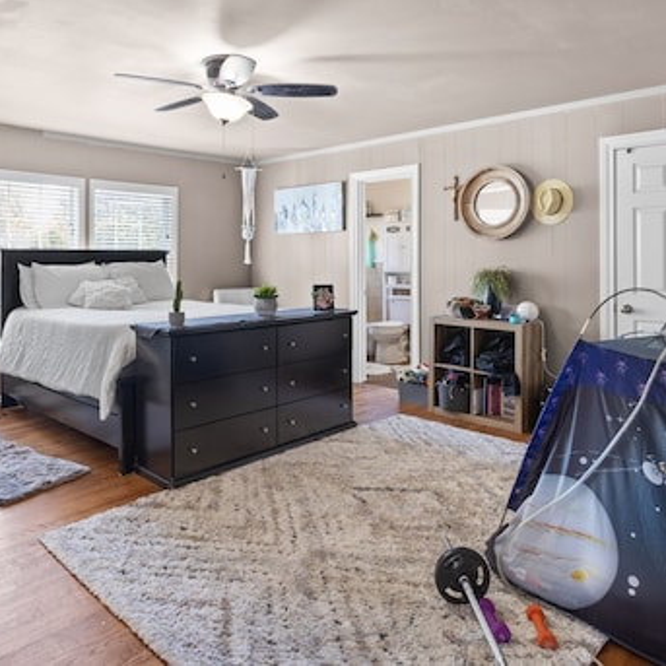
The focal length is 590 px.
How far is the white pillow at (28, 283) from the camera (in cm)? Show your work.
Edge pixels: (23, 264), (30, 308)
Physical size ~ 36.9 cm
Apparent size = sqrt((30 - 23)**2 + (308 - 264)**2) = 45 px
Depth = focal length * physical size / apparent size = 590 * 36.9 / 45 = 483.8 cm
